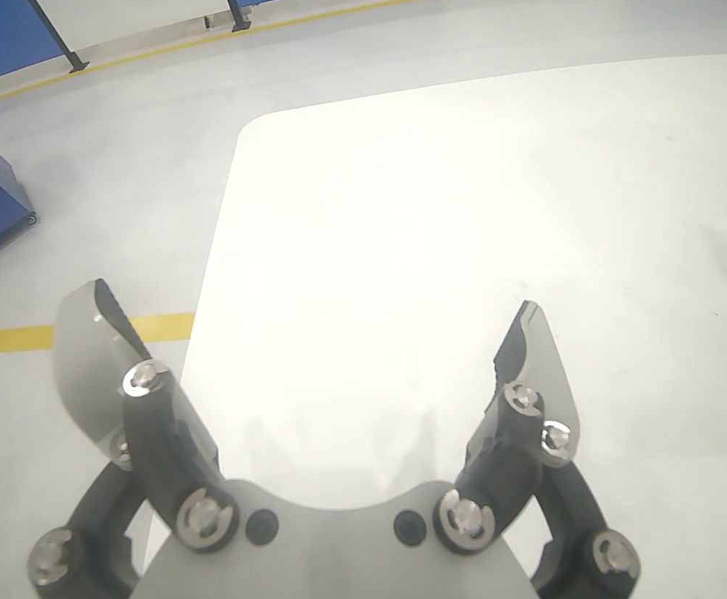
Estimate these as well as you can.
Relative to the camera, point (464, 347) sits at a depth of 285 millimeters.
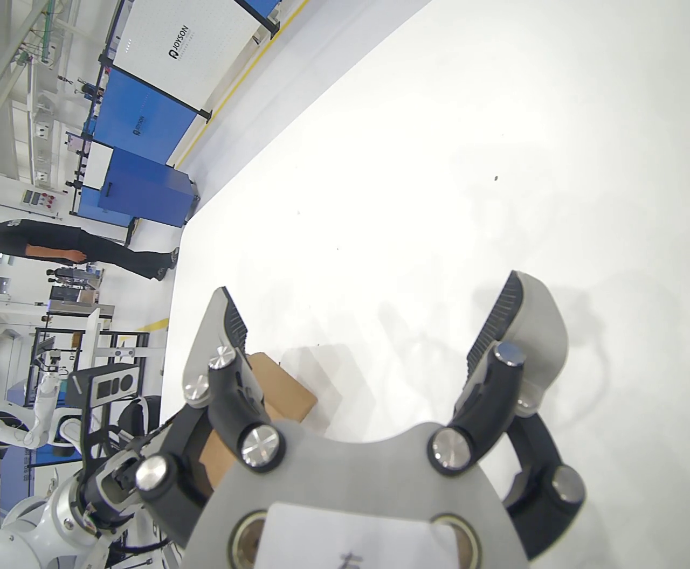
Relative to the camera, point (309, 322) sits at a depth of 305 millimeters.
